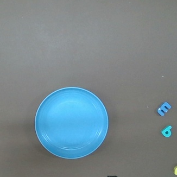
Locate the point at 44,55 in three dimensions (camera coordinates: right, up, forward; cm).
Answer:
(-11.8, 9.0, 56.2)

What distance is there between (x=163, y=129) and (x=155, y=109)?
0.199ft

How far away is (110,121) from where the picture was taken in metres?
0.601

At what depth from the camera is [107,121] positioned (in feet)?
1.875

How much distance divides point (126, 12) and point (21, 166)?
1.690ft

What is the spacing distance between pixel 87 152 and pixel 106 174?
100 millimetres

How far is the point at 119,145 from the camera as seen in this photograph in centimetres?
61.0

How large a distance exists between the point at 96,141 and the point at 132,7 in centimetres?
37.0

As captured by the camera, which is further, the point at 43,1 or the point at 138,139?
the point at 138,139

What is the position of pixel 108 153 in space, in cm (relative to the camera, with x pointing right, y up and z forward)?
(5.7, -18.6, 60.7)

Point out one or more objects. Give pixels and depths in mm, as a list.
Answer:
- blue plate (71,123): 578 mm

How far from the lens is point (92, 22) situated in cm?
57.5

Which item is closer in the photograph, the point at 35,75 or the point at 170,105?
the point at 35,75

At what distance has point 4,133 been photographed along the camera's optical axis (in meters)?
0.559

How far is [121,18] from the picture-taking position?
0.585 meters

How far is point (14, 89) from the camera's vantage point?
555 mm

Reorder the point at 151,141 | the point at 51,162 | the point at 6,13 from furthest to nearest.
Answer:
1. the point at 151,141
2. the point at 51,162
3. the point at 6,13

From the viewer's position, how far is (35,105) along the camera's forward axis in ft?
1.859
